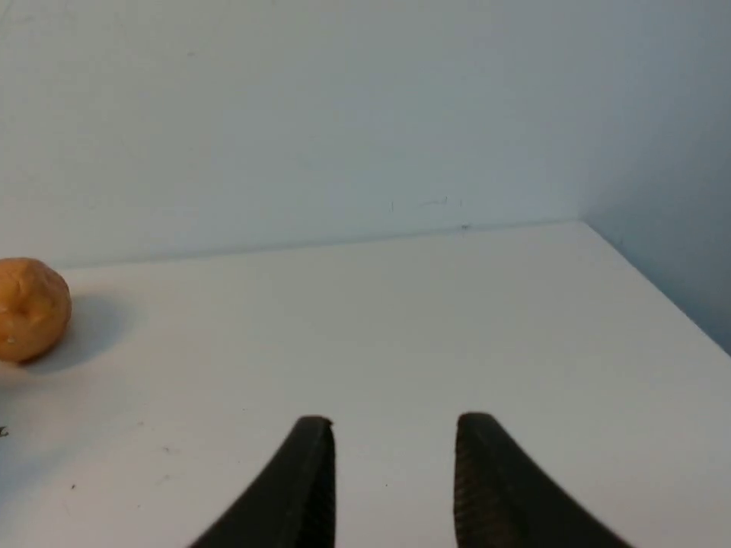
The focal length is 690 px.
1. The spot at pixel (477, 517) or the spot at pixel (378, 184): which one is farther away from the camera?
The spot at pixel (378, 184).
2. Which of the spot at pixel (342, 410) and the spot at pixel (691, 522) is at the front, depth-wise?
The spot at pixel (691, 522).
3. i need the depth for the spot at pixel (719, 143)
About 60.3 centimetres.
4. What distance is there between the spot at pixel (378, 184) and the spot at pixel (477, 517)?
About 49.2 centimetres.
